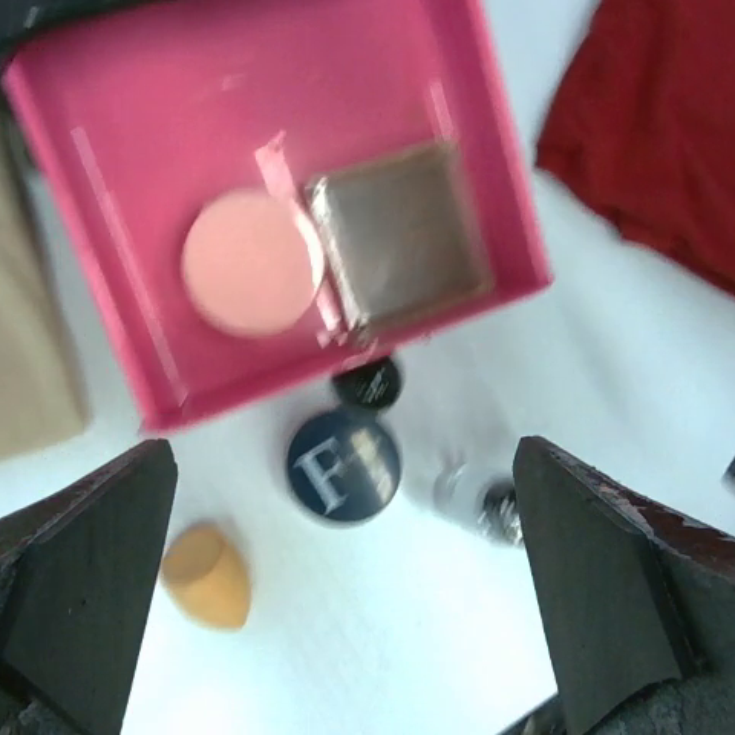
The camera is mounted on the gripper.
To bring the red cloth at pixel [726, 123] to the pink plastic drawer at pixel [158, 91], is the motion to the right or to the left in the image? left
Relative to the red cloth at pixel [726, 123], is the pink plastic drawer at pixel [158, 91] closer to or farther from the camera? closer
